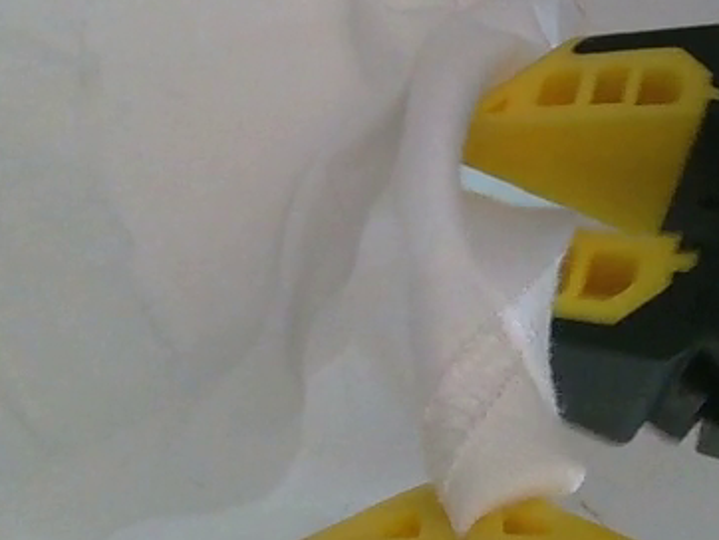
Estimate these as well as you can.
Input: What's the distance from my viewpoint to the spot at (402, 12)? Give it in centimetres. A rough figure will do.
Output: 32 centimetres
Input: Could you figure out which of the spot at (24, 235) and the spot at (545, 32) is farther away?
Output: the spot at (545, 32)
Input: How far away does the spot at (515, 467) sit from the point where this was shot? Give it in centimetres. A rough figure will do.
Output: 9 centimetres
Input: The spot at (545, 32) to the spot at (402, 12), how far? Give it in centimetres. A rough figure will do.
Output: 7 centimetres
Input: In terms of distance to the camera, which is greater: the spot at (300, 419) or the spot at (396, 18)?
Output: the spot at (396, 18)
